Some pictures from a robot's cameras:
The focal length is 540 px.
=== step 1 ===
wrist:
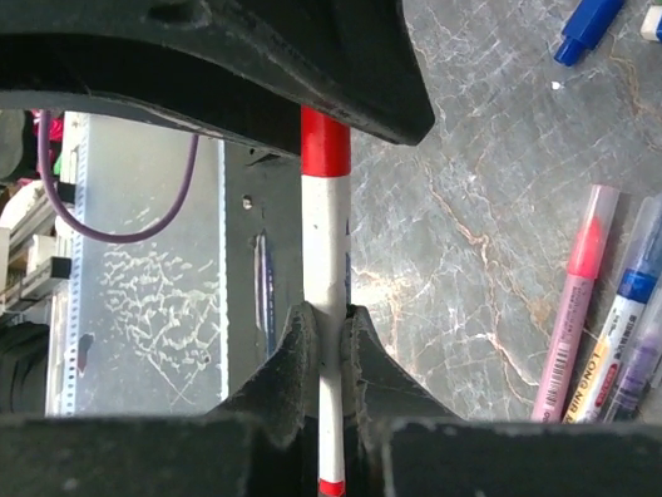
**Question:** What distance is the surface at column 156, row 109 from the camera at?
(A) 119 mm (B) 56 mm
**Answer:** A

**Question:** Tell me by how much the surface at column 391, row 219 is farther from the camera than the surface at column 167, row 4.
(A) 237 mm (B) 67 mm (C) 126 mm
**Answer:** A

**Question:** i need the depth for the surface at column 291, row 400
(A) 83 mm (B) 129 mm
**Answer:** A

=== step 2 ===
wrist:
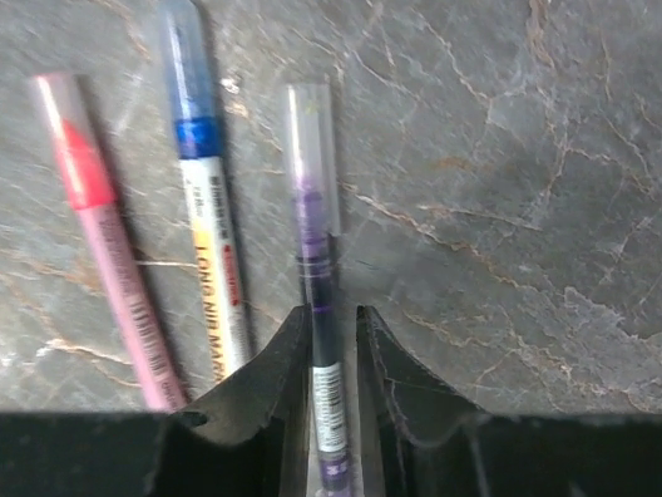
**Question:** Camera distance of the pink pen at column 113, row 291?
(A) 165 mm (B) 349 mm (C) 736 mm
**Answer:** A

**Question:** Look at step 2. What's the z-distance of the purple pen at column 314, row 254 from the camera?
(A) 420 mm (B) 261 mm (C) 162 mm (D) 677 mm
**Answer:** C

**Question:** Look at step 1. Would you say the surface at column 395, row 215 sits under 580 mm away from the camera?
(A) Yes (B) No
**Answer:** A

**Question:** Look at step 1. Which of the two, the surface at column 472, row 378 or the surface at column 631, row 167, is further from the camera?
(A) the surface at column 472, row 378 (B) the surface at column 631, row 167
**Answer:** A

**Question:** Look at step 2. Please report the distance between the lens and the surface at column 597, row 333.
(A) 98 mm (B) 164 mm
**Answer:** B

